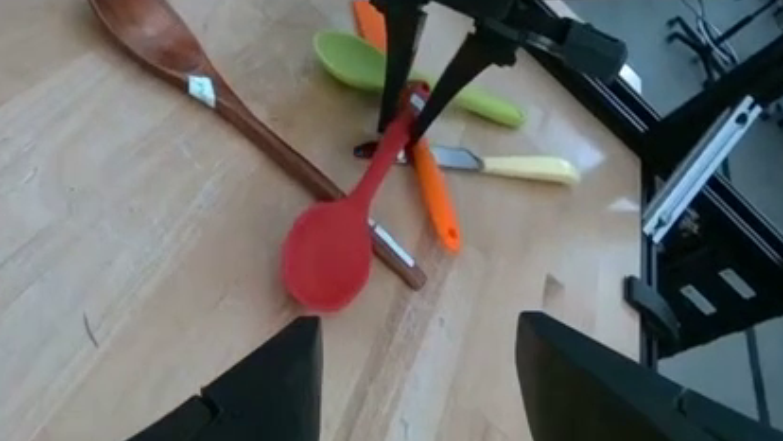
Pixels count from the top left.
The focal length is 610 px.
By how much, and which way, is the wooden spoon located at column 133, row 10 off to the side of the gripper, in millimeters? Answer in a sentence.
Seen from the wrist camera, the wooden spoon located at column 133, row 10 is offset from the fingertips by 120 mm left.

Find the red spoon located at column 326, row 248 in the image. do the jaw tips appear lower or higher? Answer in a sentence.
In the image, the jaw tips appear lower than the red spoon located at column 326, row 248.

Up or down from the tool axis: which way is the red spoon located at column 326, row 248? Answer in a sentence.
For pointing at the red spoon located at column 326, row 248, the required vertical shift in the gripper's frame is down.

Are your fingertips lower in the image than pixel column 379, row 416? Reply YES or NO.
NO.

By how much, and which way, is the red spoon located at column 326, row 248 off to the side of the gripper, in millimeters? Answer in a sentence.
Seen from the wrist camera, the red spoon located at column 326, row 248 is offset from the fingertips by 25 mm left.

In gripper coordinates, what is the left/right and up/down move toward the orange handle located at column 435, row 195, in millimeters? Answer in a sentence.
To center the orange handle located at column 435, row 195 on the tool axis, the gripper moves 34 mm right and 50 mm down.

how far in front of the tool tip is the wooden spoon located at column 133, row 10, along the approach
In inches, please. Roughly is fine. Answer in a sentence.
The wooden spoon located at column 133, row 10 lies ahead of the gripper tips, along the gripper axis, by 9 in.

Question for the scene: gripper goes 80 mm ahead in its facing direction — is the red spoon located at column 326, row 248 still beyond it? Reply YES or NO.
YES.

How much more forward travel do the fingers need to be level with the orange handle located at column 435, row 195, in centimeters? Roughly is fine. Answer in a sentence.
The gripper's remaining advance to be level with the orange handle located at column 435, row 195 is 25 cm.

